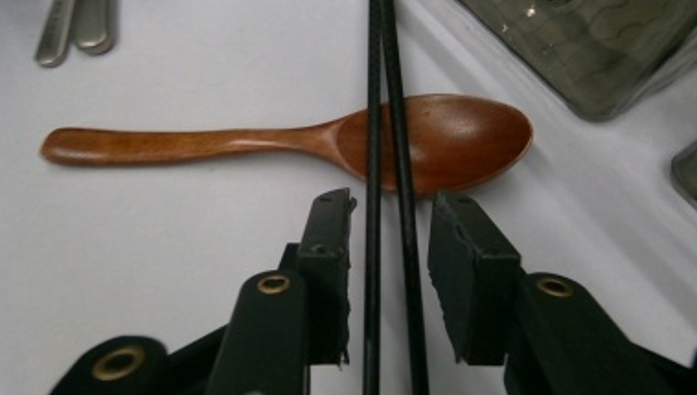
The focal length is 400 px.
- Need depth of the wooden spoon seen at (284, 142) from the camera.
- 14.4 cm
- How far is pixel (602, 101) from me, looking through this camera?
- 14.1 cm
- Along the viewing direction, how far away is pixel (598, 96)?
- 14.0 cm
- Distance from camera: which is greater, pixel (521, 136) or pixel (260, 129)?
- pixel (260, 129)
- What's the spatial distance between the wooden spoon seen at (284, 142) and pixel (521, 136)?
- 8.1 cm
